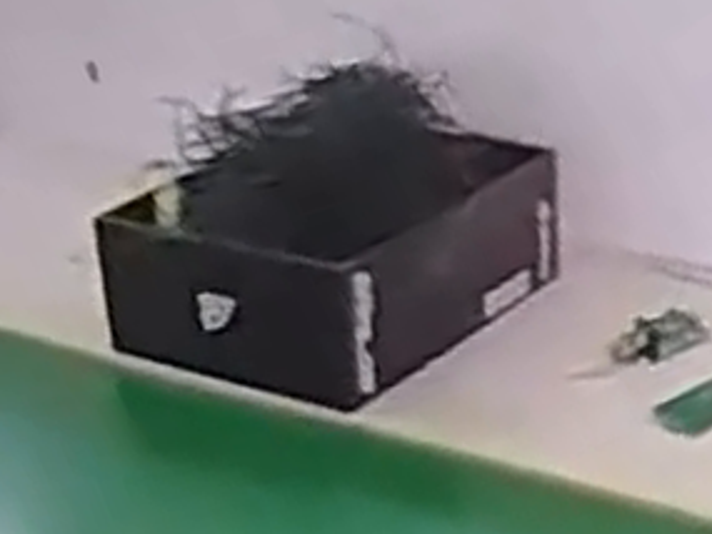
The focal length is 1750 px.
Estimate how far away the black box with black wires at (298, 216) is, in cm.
105.5
